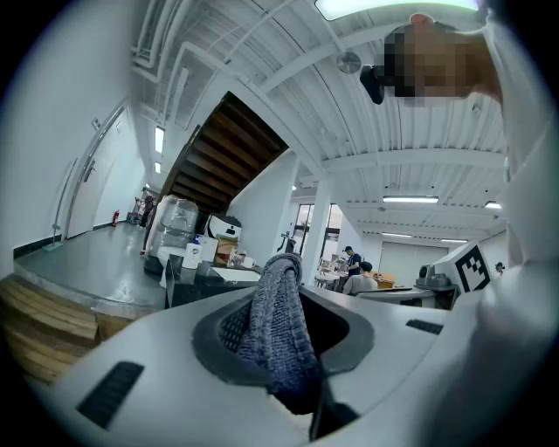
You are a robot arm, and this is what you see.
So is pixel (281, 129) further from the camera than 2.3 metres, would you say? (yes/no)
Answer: No
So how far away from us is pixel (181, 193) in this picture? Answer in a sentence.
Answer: I'd say 2.26 metres.
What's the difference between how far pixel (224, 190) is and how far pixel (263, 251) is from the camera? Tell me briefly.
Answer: 0.70 metres behind.
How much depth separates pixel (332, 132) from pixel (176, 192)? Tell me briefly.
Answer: 0.55 metres.
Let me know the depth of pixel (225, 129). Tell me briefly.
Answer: 1.64 metres or so.
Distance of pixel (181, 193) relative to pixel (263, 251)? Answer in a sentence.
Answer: The distance is about 2.06 metres.
